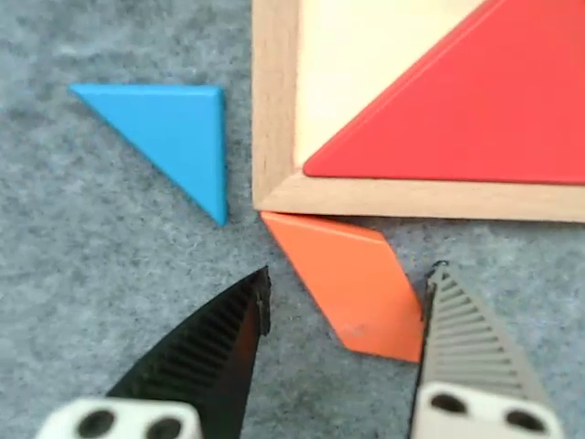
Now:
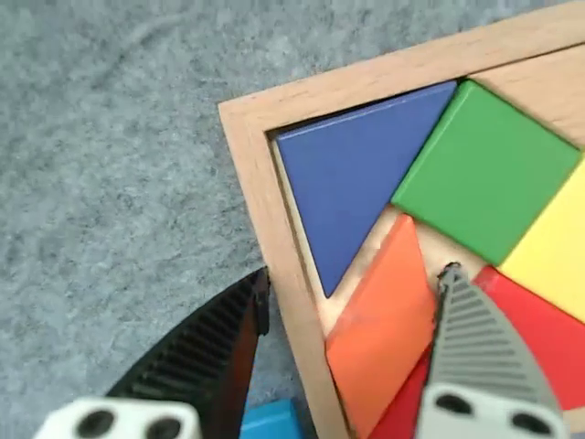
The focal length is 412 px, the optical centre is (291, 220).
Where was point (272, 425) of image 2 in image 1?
[189, 103]
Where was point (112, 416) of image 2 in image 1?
on the gripper
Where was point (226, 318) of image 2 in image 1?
on the gripper
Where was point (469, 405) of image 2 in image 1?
on the gripper
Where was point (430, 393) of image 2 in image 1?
on the gripper
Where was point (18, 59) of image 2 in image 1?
out of view
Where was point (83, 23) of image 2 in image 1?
out of view
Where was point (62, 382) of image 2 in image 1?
out of view
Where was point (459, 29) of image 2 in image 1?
out of view
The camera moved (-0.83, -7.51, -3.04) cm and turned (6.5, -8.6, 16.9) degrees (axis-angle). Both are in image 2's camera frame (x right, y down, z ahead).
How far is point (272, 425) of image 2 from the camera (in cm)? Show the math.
Same point in image 1: (189, 103)
Lens distortion: small
Corrected for the turn = (189, 103) rotated by (-6.5, 8.6, -16.9) degrees = (232, 178)
Parallax in y = 178 - 425 = -247 px
Pixels from centre = 178 - 220 = -42 px
Depth = (focal length × move down - pixels from centre × move ahead) / parallax = (412 × (-7.51) - (-42) × (-3.04)) / (-247) = (-3094.12 - 127.68) / (-247) = -3221.8 / (-247) = 13.0 cm
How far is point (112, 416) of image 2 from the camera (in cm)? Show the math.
Same point in image 1: it moves with the camera, so can't triangulate
Depth ≈ 7.3 cm
